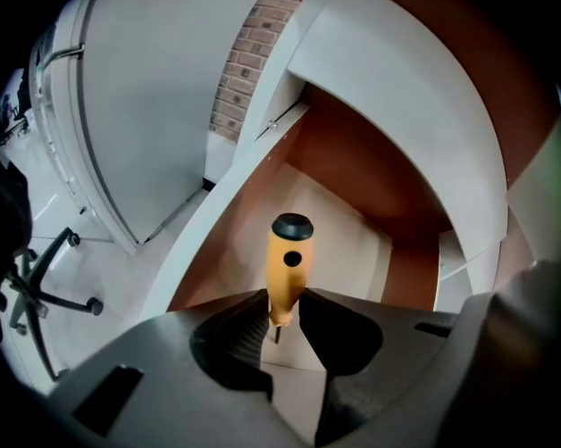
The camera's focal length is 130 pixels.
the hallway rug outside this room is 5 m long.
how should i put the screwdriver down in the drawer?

lower it gently and lay it flat before letting go, so the tip doesn't scratch the drawer.

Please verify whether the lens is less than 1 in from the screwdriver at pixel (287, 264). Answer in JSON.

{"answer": false}

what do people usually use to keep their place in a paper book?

a bookmark

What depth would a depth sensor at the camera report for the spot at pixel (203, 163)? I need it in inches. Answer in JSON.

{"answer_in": 26.2}

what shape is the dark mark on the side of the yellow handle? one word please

round

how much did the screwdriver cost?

i can't tell what the screwdriver cost from a photo.

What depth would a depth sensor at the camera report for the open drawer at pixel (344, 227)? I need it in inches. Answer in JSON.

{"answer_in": 8.5}

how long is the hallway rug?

the hallway rug is 5 m long.

